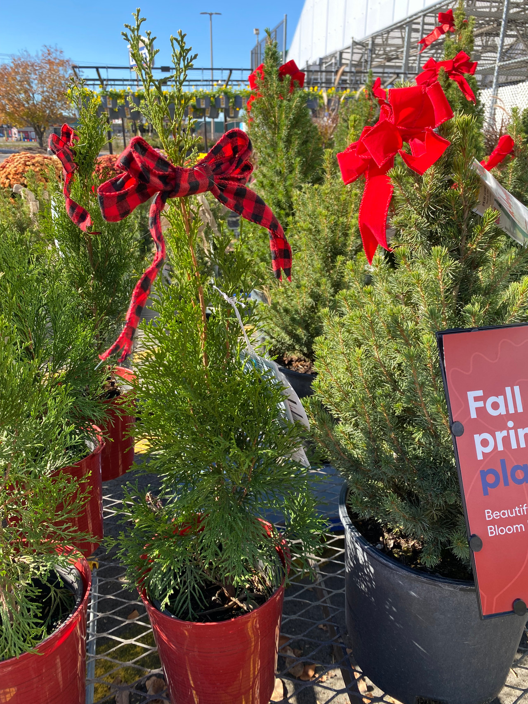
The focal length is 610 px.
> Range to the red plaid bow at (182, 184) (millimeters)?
625 millimeters
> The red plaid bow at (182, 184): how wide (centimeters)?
21.4 centimeters
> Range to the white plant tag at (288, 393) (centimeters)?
75.4 centimeters
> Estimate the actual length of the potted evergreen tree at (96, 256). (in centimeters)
75.4 centimeters
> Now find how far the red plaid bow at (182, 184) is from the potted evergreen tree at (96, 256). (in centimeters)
60.0 centimeters
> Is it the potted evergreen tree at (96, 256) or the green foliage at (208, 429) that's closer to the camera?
the green foliage
